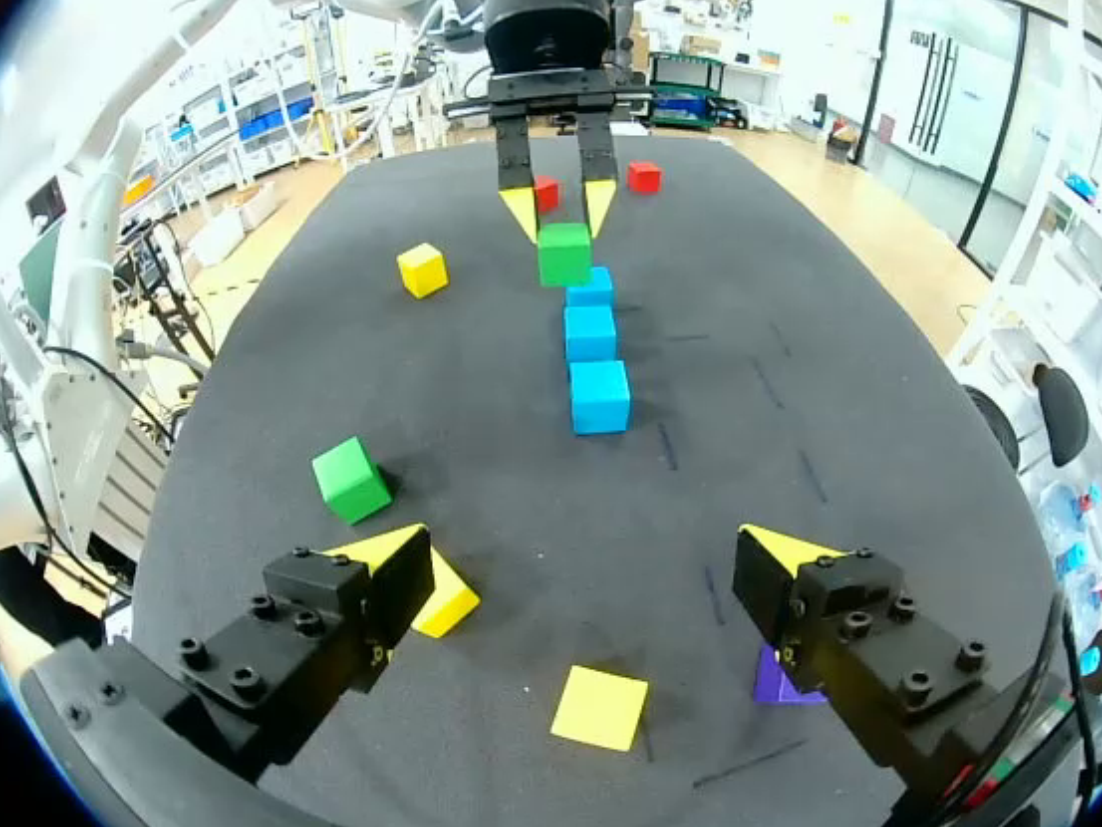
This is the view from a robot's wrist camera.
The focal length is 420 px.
Question: Is the blue cube at pixel (600,387) narrow enough for the robot's fingers, which open to 2 centimetres? Yes or no?
Answer: no

Question: The yellow cube at pixel (600,706) is the goal; which way does the blue cube at pixel (600,387) move relative to the camera: farther or closer?
Answer: closer

Question: Quick one: in the image, is the yellow cube at pixel (600,706) right of the green cube at pixel (353,489) or left of it?
Answer: right

Question: with the green cube at pixel (353,489) as reference, is the yellow cube at pixel (600,706) up or down in the image
Answer: down

